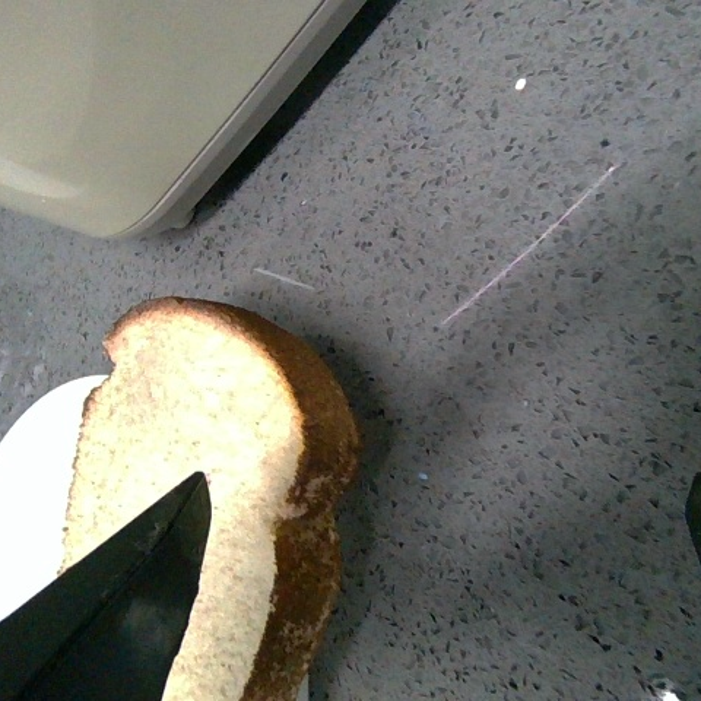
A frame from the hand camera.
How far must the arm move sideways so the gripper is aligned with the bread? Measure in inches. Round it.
2 to the left
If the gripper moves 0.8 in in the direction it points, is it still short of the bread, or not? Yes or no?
yes
